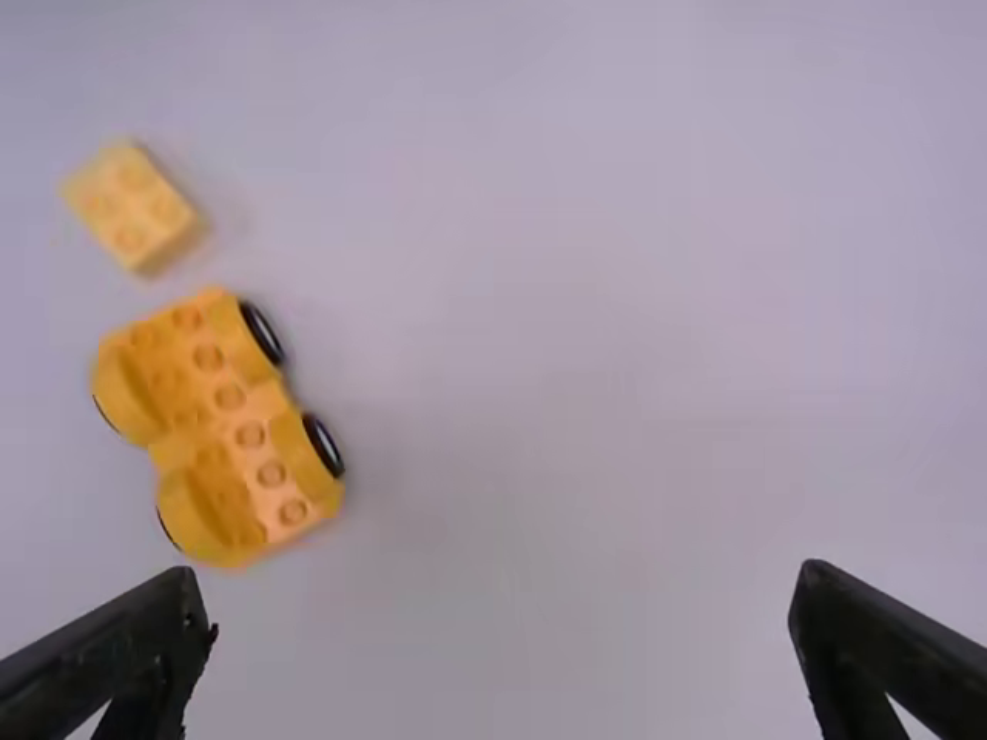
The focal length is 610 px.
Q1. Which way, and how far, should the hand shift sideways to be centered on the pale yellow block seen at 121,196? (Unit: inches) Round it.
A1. 5 inches left.

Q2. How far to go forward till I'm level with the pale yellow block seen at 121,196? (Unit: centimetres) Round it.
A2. Around 15 centimetres to go.

